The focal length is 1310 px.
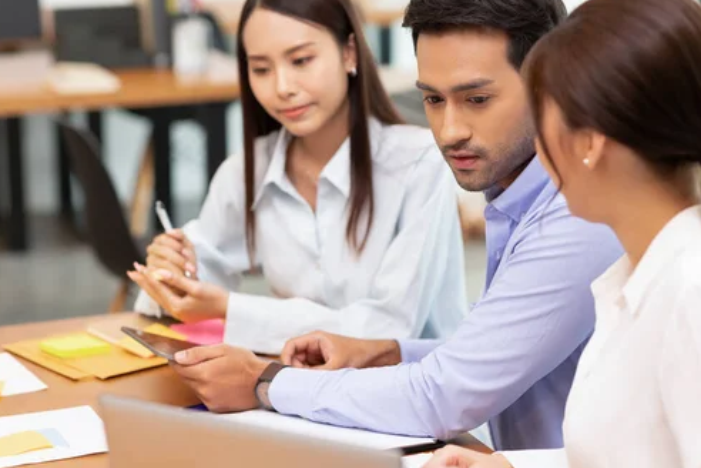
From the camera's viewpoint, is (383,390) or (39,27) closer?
(383,390)

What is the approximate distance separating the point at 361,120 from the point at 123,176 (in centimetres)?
409

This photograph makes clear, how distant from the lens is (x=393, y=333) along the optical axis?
7.49 feet

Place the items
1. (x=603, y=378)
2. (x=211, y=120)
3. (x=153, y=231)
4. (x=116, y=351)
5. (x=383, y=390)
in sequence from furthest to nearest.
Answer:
(x=153, y=231) > (x=211, y=120) > (x=116, y=351) > (x=383, y=390) > (x=603, y=378)

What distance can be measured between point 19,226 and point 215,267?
123 inches

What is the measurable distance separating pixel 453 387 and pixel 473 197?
398 cm

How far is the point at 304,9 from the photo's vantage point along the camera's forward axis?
2427 mm

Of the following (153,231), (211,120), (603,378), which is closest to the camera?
(603,378)

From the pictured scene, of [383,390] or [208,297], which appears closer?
[383,390]

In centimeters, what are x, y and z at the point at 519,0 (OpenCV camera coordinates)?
(23, -32, 180)

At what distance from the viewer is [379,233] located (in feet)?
7.87

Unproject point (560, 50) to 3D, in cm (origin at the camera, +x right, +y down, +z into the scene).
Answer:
(22, -19, 138)

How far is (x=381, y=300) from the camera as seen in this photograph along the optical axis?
230 centimetres

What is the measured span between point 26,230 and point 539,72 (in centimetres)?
437

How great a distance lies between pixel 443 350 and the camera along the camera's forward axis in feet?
5.84

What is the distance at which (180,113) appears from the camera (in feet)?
17.0

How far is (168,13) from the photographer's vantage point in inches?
197

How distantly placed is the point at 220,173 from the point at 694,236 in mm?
1365

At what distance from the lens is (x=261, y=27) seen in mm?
2437

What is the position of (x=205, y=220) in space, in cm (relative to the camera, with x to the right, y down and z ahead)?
(-28, -3, 255)

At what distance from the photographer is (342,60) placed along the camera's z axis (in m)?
2.47

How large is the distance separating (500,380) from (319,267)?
757mm

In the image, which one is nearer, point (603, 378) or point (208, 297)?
point (603, 378)
